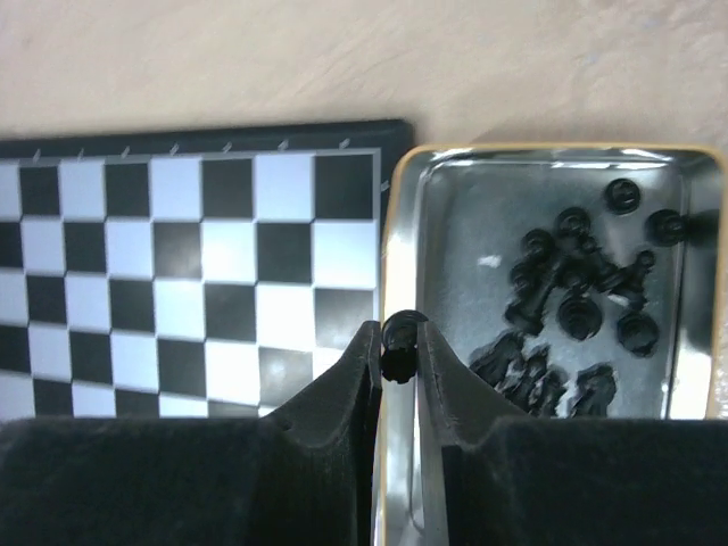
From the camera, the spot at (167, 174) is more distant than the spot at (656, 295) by 6.6 cm.
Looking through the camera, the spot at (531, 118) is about 21.6 cm away.
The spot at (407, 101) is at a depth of 23.5 cm.
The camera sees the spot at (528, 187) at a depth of 21.6 cm.
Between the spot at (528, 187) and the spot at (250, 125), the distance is 13.8 cm.
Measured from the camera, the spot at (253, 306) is 25.5 cm away.
